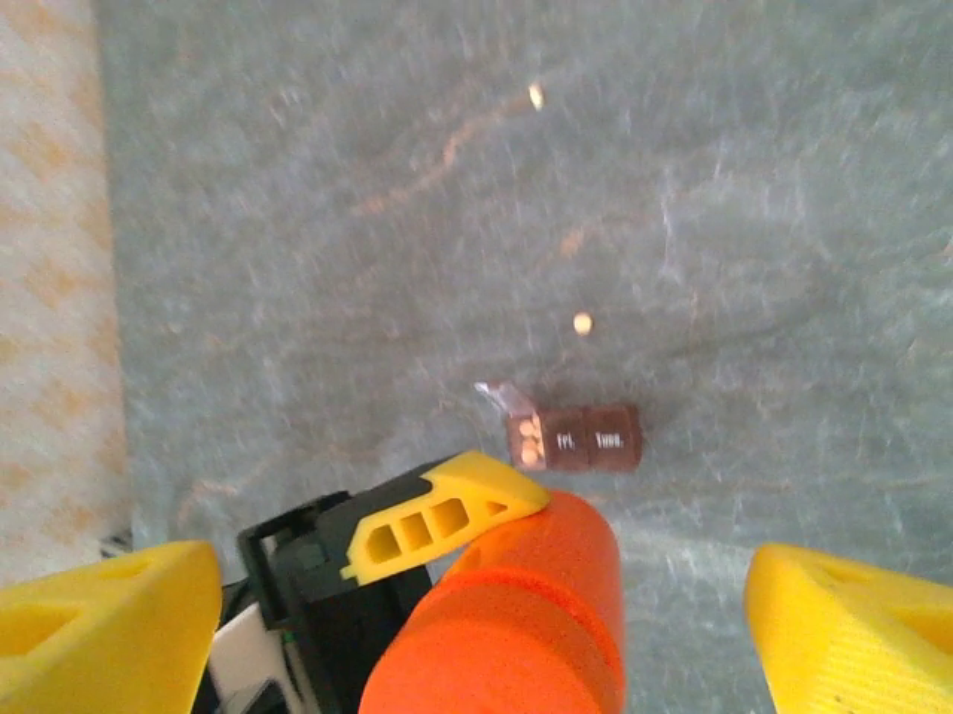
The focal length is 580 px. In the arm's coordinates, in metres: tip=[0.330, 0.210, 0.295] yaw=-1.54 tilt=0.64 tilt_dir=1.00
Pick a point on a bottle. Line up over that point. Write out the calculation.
Bottle: at (521, 626)
Where the gripper would land: (740, 368)
Offset right in the picture: about -0.001 m
Offset up in the picture: about -0.017 m
Picture right, in the arm's axes = (cos(yaw), sin(yaw)) = (cos(-1.54), sin(-1.54)) = (0.031, -1.000)
Picture up, in the arm's axes = (-sin(yaw), cos(yaw)) = (1.000, 0.031)
Move = offset right * picture right + offset up * picture up = -0.001 * (0.031, -1.000) + (-0.017) * (1.000, 0.031) = (-0.017, 0.000) m
Goal = tip + move = (0.330, 0.210) + (-0.017, 0.000) = (0.313, 0.210) m
Length of the move = sqrt((-0.017)^2 + 0.000^2) = 0.017 m
Lined up before moving (within 0.02 m)? 0.017 < 0.02, so yes
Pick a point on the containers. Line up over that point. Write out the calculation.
Containers: at (588, 438)
Where the gripper would land: (740, 368)
Offset right in the picture: about -0.081 m
Offset up in the picture: about -0.046 m
Picture right, in the arm's axes = (cos(yaw), sin(yaw)) = (cos(-1.54), sin(-1.54)) = (0.031, -1.000)
Picture up, in the arm's axes = (-sin(yaw), cos(yaw)) = (1.000, 0.031)
Move = offset right * picture right + offset up * picture up = -0.081 * (0.031, -1.000) + (-0.046) * (1.000, 0.031) = (-0.049, 0.080) m
Goal = tip + move = (0.330, 0.210) + (-0.049, 0.080) = (0.281, 0.290) m
Length of the move = sqrt((-0.049)^2 + 0.080^2) = 0.094 m
Lined up before moving (within 0.02 m)? 0.094 >= 0.02, so no
